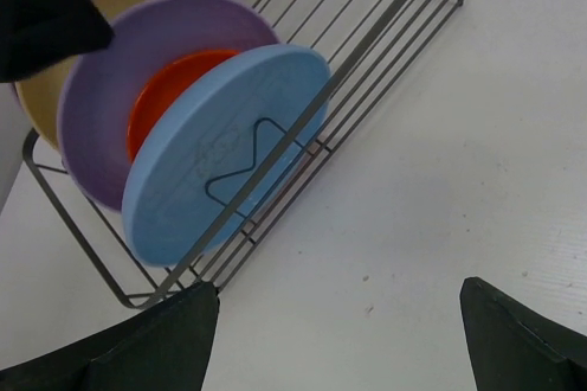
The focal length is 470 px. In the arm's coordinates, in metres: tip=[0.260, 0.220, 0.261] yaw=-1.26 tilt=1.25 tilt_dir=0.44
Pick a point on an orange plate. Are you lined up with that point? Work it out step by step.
Orange plate: at (178, 76)
Spot straight below the gripper: (464, 353)
Offset right in the image ≈ -0.175 m
Offset up in the image ≈ 0.203 m
Image right, in the arm's axes = (cos(yaw), sin(yaw)) = (cos(-1.26), sin(-1.26)) = (0.306, -0.952)
Image up, in the arm's axes = (-sin(yaw), cos(yaw)) = (0.952, 0.306)
Move = offset right × image right + offset up × image up = -0.175 × (0.306, -0.952) + 0.203 × (0.952, 0.306) = (0.140, 0.229) m
New position = tip + move = (0.260, 0.220) + (0.140, 0.229) = (0.400, 0.449) m
Distance to move = √(0.140² + 0.229²) = 0.268 m
Lined up (within 0.02 m)? 0.268 ≥ 0.02, so no
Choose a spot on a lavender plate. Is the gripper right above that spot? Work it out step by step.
Lavender plate: at (169, 26)
Spot straight below the gripper: (464, 353)
Offset right in the image ≈ -0.172 m
Offset up in the image ≈ 0.236 m
Image right, in the arm's axes = (cos(yaw), sin(yaw)) = (cos(-1.26), sin(-1.26)) = (0.306, -0.952)
Image up, in the arm's axes = (-sin(yaw), cos(yaw)) = (0.952, 0.306)
Move = offset right × image right + offset up × image up = -0.172 × (0.306, -0.952) + 0.236 × (0.952, 0.306) = (0.172, 0.236) m
New position = tip + move = (0.260, 0.220) + (0.172, 0.236) = (0.432, 0.456) m
Distance to move = √(0.172² + 0.236²) = 0.292 m
Lined up (within 0.02 m)? 0.292 ≥ 0.02, so no
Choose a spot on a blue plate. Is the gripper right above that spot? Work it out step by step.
Blue plate: at (227, 135)
Spot straight below the gripper: (464, 353)
Offset right in the image ≈ -0.148 m
Offset up in the image ≈ 0.162 m
Image right, in the arm's axes = (cos(yaw), sin(yaw)) = (cos(-1.26), sin(-1.26)) = (0.306, -0.952)
Image up, in the arm's axes = (-sin(yaw), cos(yaw)) = (0.952, 0.306)
Move = offset right × image right + offset up × image up = -0.148 × (0.306, -0.952) + 0.162 × (0.952, 0.306) = (0.109, 0.190) m
New position = tip + move = (0.260, 0.220) + (0.109, 0.190) = (0.369, 0.410) m
Distance to move = √(0.109² + 0.190²) = 0.219 m
Lined up (within 0.02 m)? 0.219 ≥ 0.02, so no
